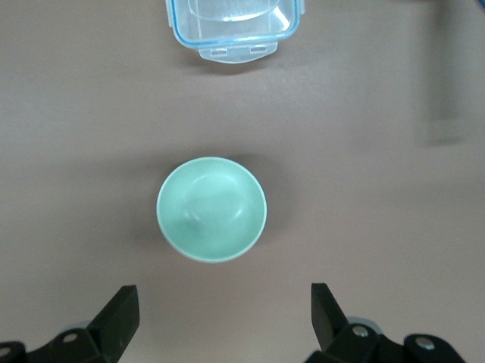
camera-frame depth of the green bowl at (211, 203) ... 39.5cm
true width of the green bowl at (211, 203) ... 13.6cm
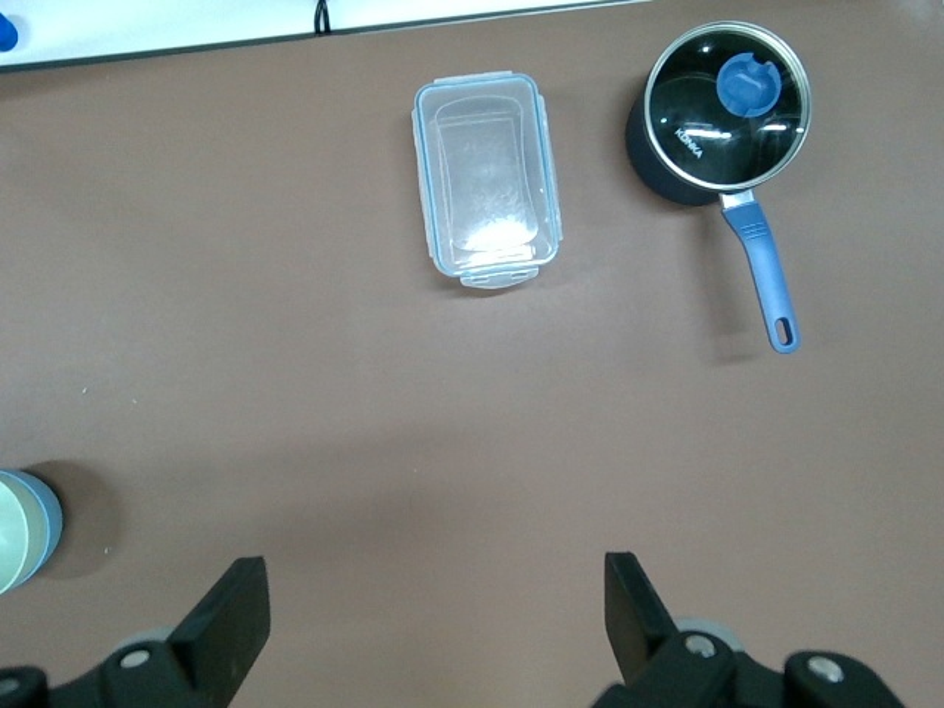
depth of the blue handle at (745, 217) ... 59.6cm
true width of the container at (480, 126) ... 14.4cm
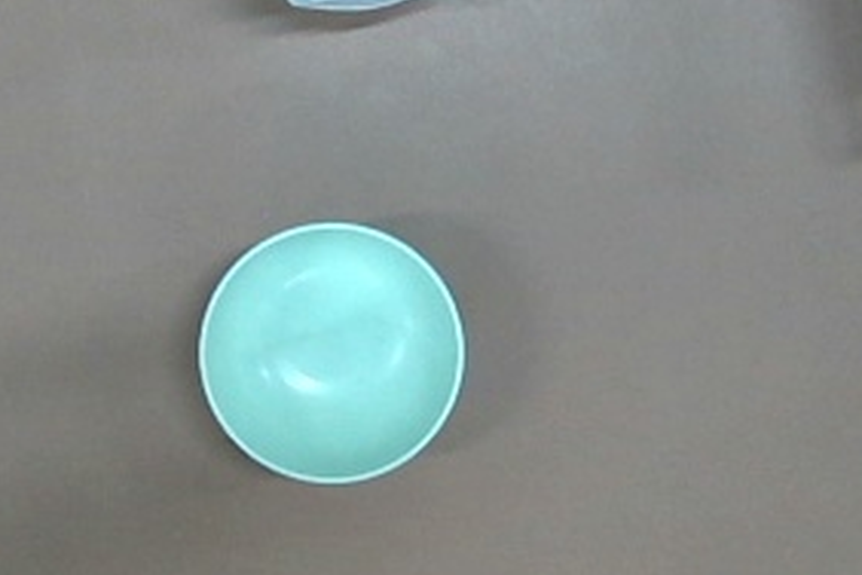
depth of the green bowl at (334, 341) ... 63.9cm
